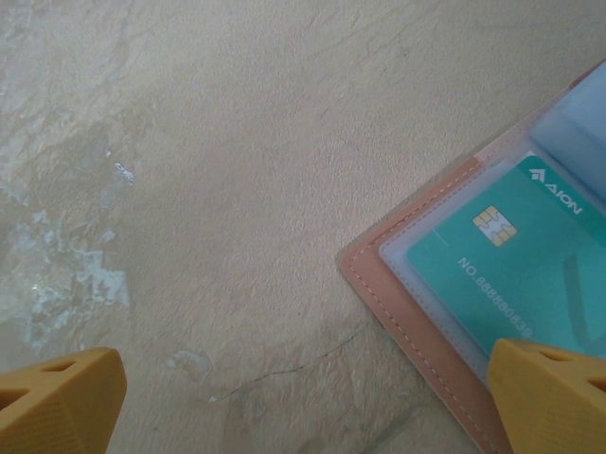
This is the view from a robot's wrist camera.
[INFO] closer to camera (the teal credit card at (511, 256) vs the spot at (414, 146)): teal credit card at (511, 256)
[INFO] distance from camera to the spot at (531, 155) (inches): 5
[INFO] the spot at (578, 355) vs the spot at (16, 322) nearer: spot at (578, 355)
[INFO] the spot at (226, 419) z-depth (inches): 5
